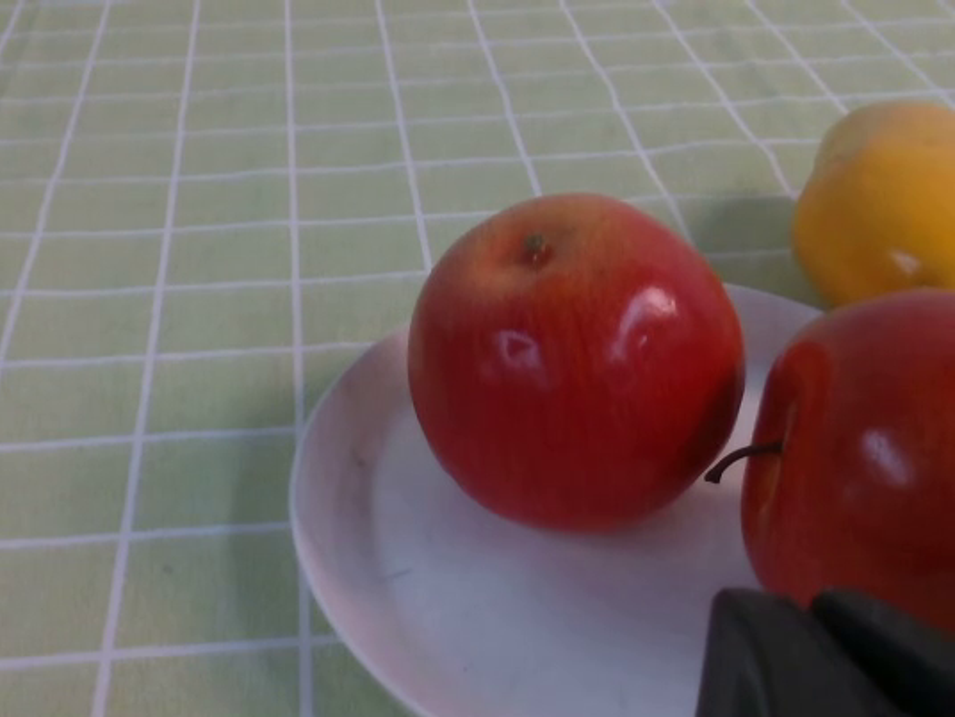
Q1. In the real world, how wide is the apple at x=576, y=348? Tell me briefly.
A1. Roughly 7.6 cm.

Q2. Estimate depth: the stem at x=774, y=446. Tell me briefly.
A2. Roughly 22.7 cm.

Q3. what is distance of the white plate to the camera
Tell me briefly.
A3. Roughly 25.5 cm.

